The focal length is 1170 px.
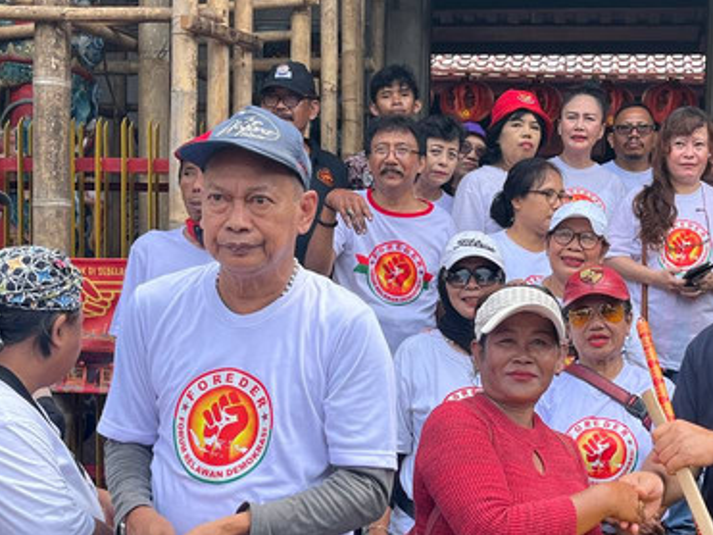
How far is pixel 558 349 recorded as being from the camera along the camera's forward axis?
266cm

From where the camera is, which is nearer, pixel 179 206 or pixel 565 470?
pixel 565 470

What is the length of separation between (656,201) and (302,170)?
8.38 ft

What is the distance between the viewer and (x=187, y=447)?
2.44 m

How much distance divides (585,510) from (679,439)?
0.25 meters

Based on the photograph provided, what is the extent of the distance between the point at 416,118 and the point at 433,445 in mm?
2641

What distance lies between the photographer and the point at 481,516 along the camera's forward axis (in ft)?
7.83

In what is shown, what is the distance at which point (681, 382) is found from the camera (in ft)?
9.49

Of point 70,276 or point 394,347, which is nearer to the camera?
point 70,276

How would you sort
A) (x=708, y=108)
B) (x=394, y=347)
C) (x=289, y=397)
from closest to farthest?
(x=289, y=397) → (x=394, y=347) → (x=708, y=108)

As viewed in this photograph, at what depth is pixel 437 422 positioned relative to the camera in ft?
8.51

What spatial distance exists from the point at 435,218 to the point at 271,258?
2.30 m

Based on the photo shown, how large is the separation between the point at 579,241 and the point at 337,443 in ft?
6.10

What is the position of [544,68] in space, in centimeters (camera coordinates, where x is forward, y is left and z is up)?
(961, -155, 163)

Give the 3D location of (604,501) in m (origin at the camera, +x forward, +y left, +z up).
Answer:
(2.43, -0.53, -0.49)

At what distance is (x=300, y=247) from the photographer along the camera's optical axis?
4480mm

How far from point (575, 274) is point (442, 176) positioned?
4.90 feet

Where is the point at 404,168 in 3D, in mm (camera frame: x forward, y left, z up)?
(4610, -190, 388)

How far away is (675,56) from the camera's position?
9.86 meters

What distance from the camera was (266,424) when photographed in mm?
2412

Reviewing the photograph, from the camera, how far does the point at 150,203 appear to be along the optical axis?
18.3 ft

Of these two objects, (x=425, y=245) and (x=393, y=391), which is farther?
(x=425, y=245)

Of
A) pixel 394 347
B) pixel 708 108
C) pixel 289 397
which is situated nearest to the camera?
pixel 289 397
